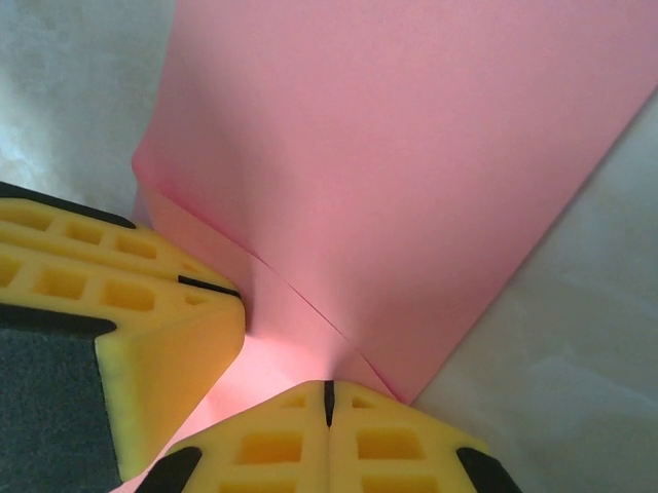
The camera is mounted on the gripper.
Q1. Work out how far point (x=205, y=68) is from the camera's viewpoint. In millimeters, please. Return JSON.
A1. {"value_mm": 98}

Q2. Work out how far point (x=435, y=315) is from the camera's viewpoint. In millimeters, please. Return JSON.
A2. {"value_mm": 77}

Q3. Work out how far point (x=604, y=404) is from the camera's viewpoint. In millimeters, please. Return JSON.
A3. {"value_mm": 64}

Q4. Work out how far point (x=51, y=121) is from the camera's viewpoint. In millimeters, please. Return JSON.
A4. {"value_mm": 145}

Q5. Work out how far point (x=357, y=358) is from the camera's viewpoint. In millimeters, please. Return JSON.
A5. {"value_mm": 90}

